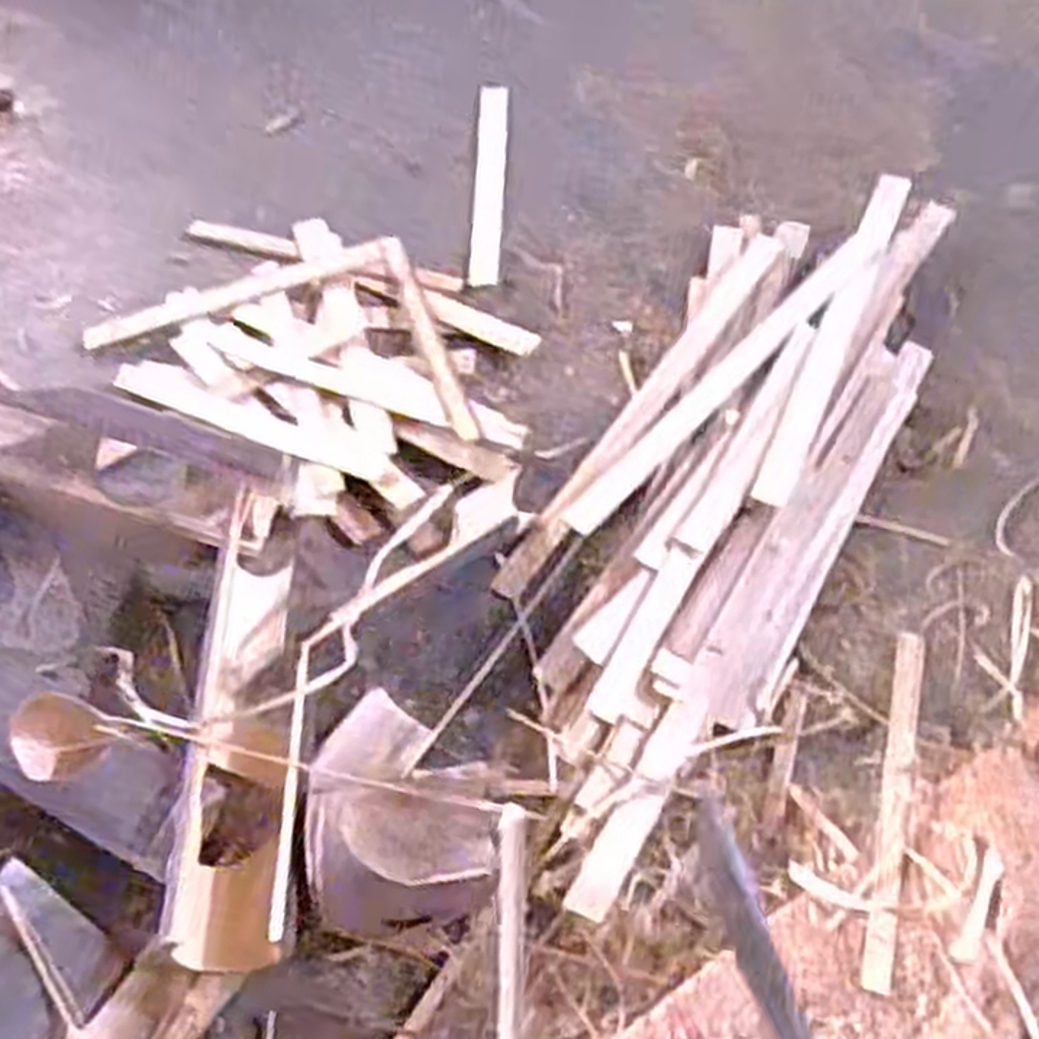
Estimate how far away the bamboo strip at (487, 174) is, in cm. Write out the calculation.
Edge pixels: (496, 85), (482, 287)
Real size: about 16.9 cm
Size in pixels = sqrt((496 - 482)^2 + (287 - 85)^2) = 202 px
Focal length: about 1150 px
Distance from the camera = focal length * real size / size in pixels = 1150 * 16.9 / 202 = 96.2 cm
